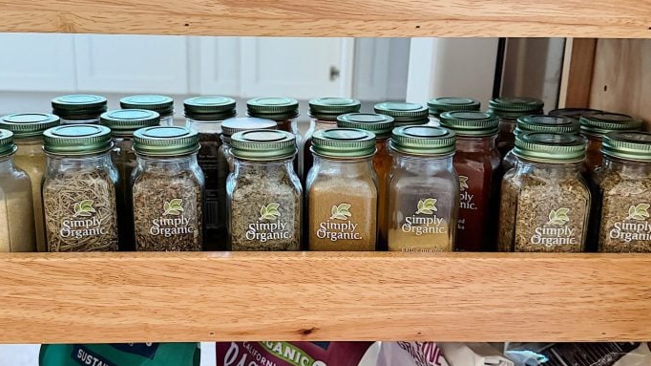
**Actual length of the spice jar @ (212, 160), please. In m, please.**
Looks like 0.107 metres.

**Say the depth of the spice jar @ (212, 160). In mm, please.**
Somewhere near 729 millimetres.

